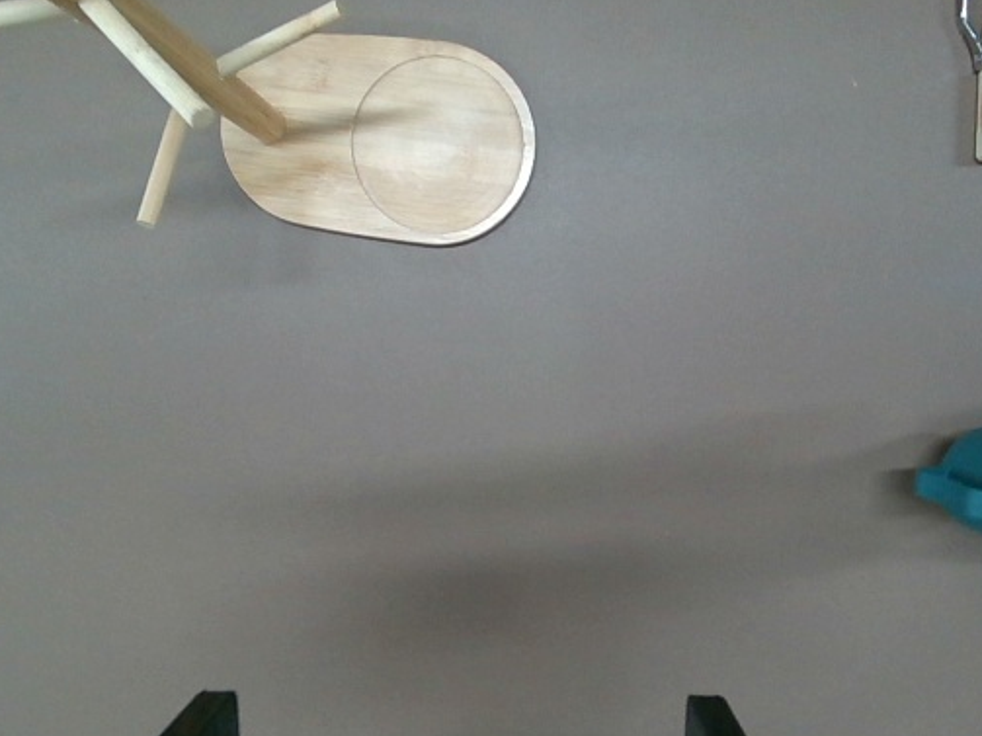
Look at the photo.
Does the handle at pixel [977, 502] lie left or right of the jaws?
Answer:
Right, judging by the image.
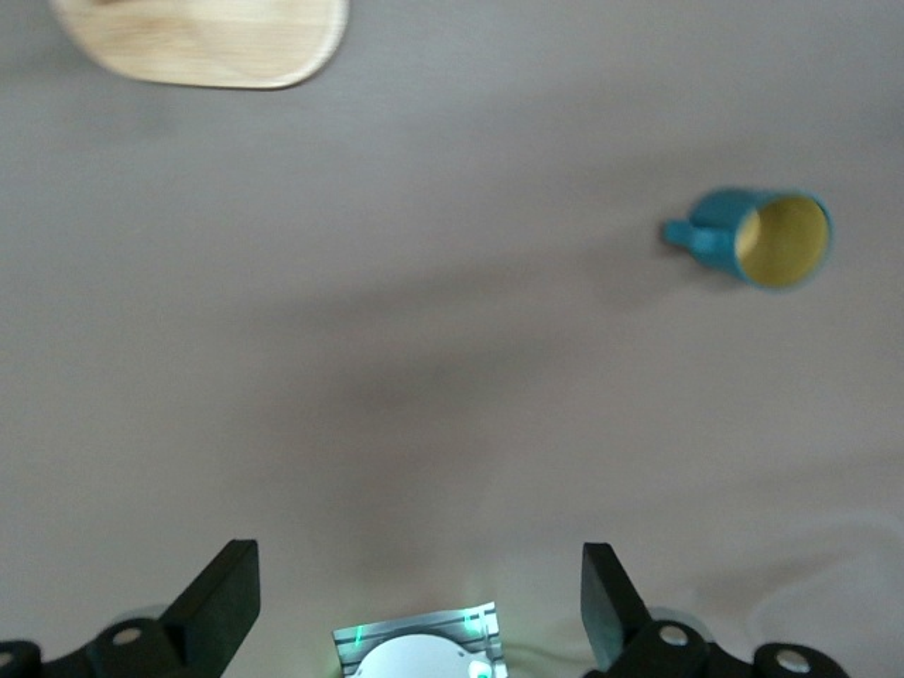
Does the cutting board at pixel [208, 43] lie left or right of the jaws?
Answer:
Left, judging by the image.
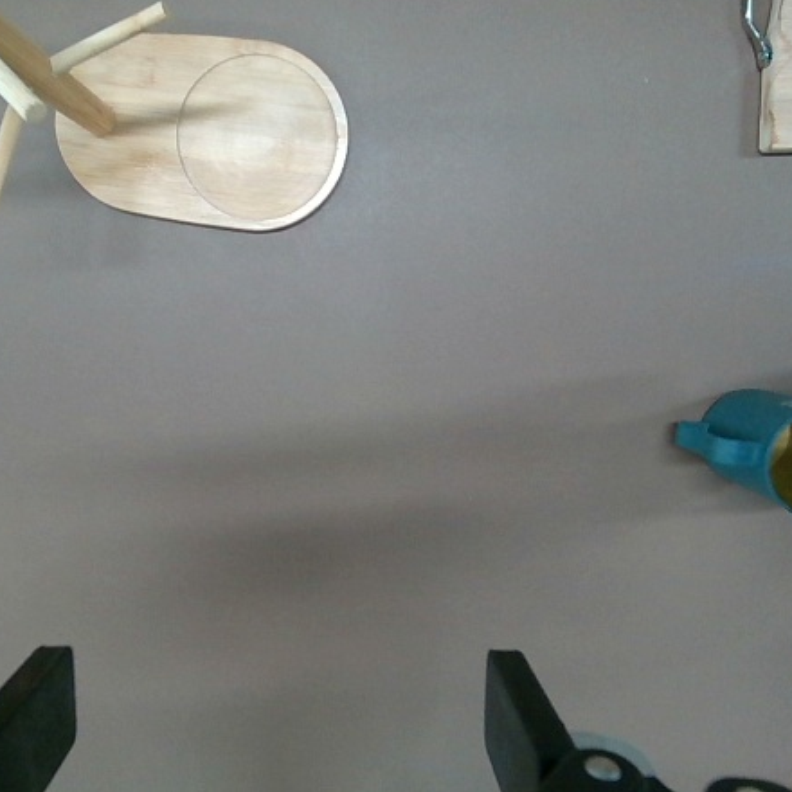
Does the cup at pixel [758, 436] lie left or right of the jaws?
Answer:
Right, judging by the image.
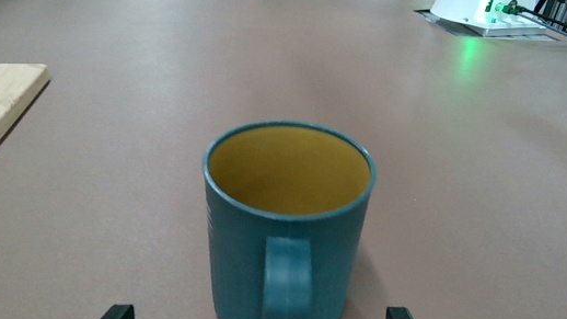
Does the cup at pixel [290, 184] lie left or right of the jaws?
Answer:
Right, judging by the image.
